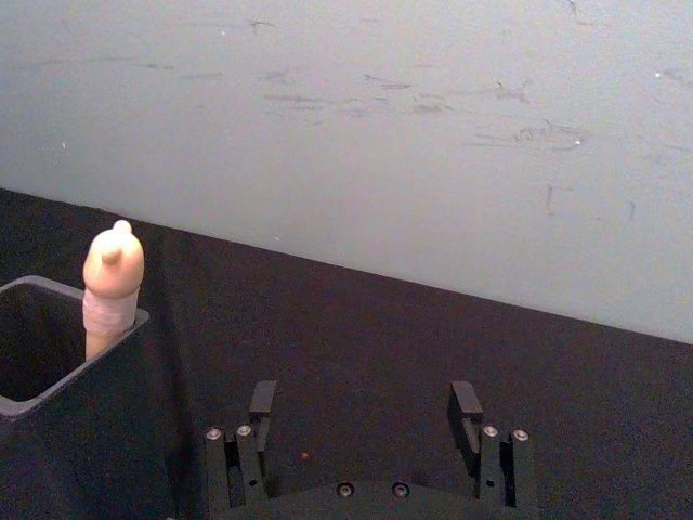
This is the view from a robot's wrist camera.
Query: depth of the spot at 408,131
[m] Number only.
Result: 0.369
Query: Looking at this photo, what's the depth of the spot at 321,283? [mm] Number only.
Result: 414
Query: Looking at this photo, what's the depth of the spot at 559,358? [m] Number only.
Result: 0.336
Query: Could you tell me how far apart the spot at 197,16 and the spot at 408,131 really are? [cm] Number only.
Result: 22.0
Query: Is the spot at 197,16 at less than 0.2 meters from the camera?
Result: nope
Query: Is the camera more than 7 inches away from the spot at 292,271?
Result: yep
